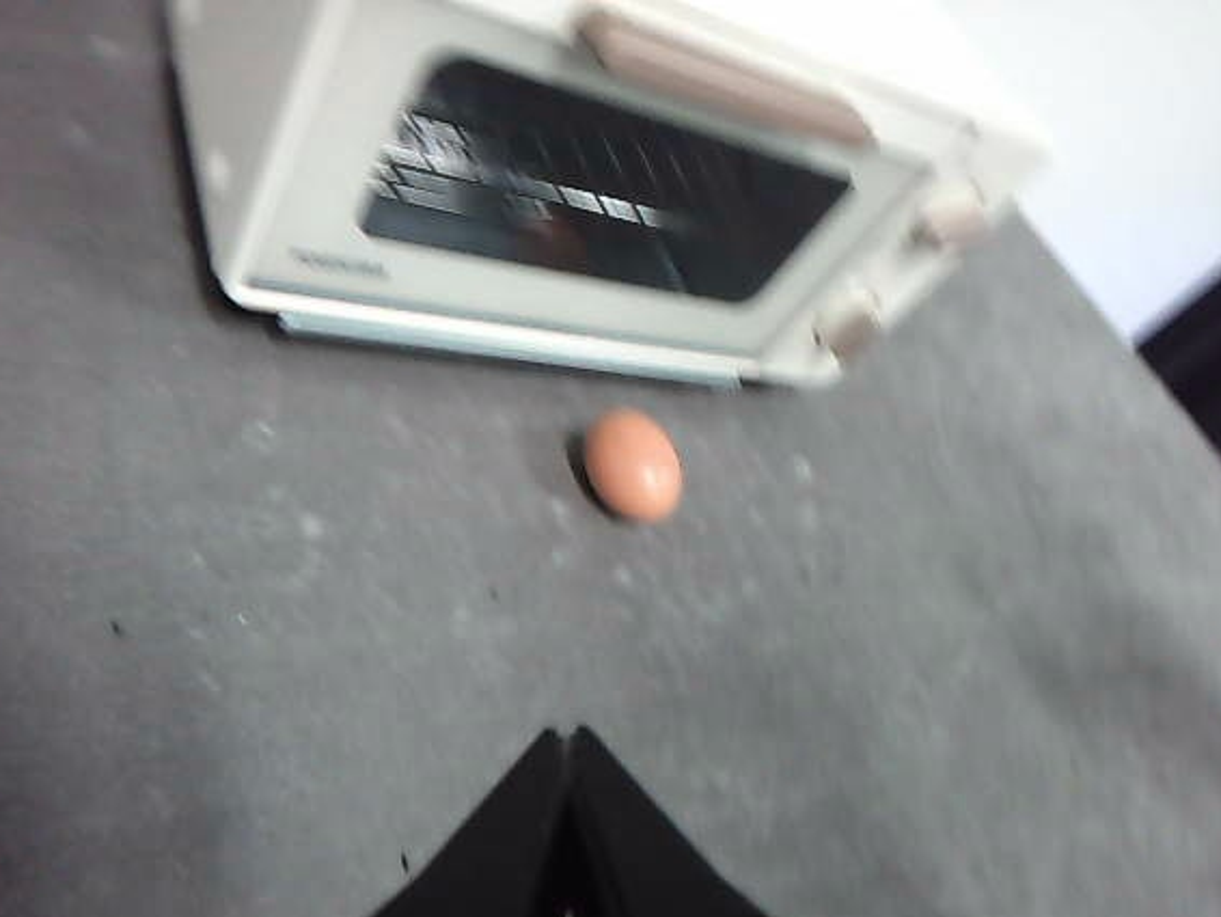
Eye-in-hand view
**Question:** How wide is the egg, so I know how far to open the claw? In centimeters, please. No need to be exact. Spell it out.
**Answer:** Four centimetres

